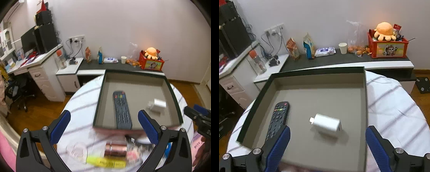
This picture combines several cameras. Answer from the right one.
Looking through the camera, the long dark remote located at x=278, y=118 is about 27.2 centimetres away.
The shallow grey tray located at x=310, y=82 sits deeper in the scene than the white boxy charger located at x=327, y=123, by 13.3 centimetres.
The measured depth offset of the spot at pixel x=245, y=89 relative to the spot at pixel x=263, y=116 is 62.6 centimetres.
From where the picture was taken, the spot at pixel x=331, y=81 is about 32.2 centimetres away.
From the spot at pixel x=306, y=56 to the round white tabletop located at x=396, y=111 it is 105.8 centimetres.
